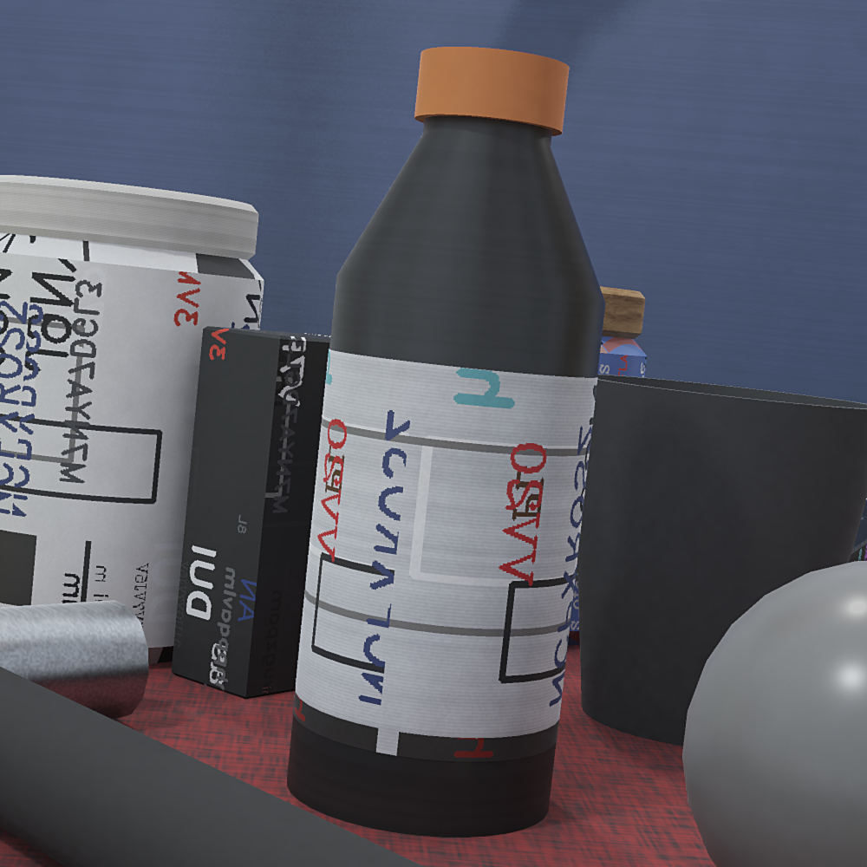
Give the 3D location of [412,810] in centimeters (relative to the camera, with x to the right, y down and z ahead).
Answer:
(-0.4, 7.2, 30.7)

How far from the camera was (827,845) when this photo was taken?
24.0 cm

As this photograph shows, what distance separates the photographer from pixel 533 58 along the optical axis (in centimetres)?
31.0

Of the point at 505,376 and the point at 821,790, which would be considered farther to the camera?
the point at 505,376

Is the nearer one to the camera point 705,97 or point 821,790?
point 821,790

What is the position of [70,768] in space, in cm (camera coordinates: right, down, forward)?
(-5.9, 5.4, 25.9)

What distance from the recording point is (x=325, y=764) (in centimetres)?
31.4

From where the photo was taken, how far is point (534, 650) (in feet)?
1.025

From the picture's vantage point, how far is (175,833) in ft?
0.777

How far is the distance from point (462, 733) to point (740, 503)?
0.108 meters

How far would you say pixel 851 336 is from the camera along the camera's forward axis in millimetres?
948

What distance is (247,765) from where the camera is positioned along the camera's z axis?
1.117 feet

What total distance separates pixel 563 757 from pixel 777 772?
13.3 centimetres

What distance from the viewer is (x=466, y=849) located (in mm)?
303

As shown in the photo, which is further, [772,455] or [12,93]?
[12,93]

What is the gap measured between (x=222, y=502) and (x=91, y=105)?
71.4 centimetres

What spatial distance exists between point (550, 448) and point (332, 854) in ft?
0.359

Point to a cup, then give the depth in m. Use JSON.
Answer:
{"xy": [700, 530], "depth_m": 0.383}

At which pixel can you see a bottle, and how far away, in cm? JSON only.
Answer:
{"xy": [452, 471], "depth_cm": 30.2}
